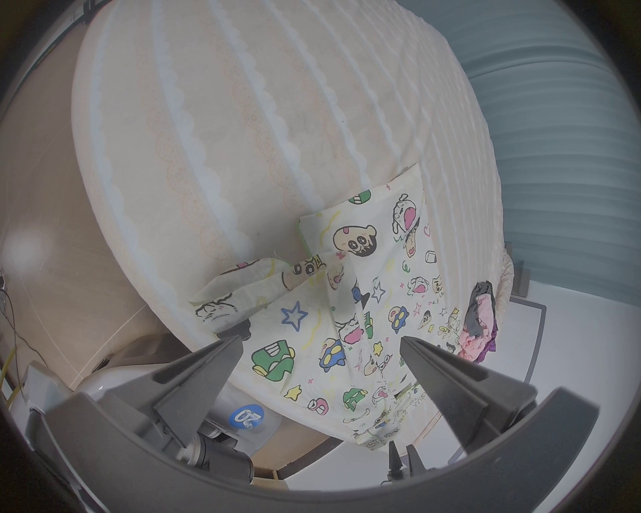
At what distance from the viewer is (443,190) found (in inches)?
11.32

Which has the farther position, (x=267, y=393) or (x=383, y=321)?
(x=383, y=321)

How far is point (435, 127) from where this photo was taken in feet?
0.86

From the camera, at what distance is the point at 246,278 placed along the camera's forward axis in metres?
0.12

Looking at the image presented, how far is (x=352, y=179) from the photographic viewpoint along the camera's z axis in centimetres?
18.0

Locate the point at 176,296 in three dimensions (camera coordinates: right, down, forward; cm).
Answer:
(-11.8, 3.3, 11.5)

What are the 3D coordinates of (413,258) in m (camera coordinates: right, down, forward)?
(0.145, 0.003, 0.248)

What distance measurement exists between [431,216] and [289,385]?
1.069 feet

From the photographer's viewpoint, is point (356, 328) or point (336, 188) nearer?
point (356, 328)

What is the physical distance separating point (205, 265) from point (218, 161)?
8.3 centimetres

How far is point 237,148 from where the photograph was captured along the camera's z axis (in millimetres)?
121

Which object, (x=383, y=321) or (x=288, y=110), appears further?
(x=383, y=321)

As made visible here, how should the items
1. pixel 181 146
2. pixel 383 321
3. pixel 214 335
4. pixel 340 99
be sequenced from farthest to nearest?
pixel 383 321, pixel 340 99, pixel 214 335, pixel 181 146

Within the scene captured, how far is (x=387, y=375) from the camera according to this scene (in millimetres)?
267

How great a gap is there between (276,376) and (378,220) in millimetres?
198

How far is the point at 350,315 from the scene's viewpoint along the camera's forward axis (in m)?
0.14

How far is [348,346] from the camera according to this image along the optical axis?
5.85 inches

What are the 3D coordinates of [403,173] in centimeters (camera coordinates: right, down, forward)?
(12.0, -12.0, 22.0)

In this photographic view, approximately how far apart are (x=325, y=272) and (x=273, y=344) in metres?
0.08

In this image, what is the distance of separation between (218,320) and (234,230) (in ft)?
0.23

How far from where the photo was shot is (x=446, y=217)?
0.986ft

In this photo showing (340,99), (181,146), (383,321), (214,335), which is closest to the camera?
(181,146)
